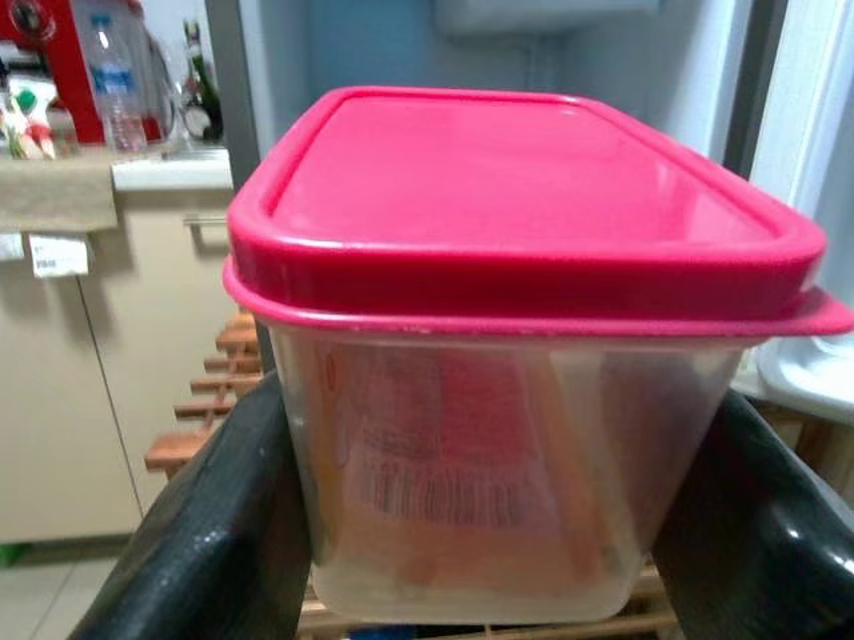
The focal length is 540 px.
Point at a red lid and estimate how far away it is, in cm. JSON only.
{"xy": [407, 210], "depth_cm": 6.2}
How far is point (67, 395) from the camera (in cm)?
90.2
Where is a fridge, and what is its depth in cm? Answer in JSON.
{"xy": [745, 80], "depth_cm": 39.7}
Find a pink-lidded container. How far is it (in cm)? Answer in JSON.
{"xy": [443, 232], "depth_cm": 5.7}
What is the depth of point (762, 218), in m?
0.063
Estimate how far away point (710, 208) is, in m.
0.067
